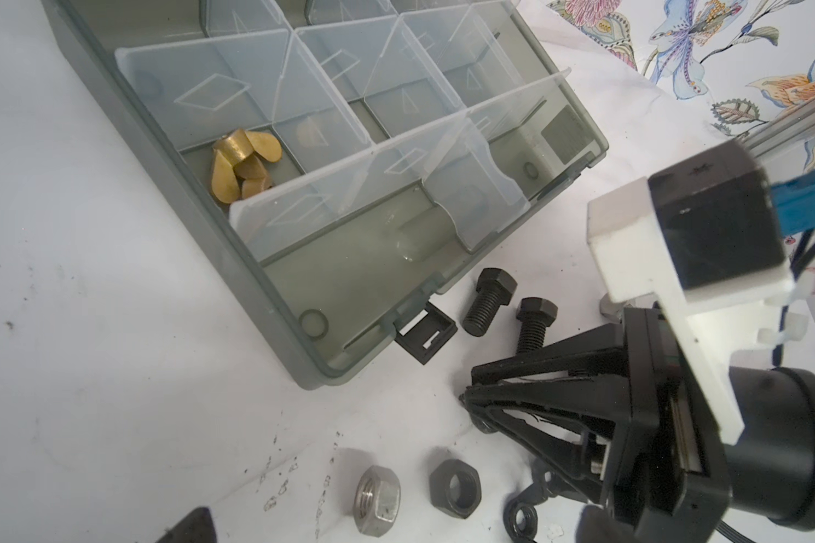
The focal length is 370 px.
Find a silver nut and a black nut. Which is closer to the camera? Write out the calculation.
Silver nut: pixel (376, 507), depth ≈ 15.5 cm
Black nut: pixel (460, 504), depth ≈ 18.5 cm
Compare the depths: 15.5 < 18.5
Closer to the camera: silver nut
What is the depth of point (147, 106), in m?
0.149
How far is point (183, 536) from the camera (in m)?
0.082
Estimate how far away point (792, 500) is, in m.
0.139
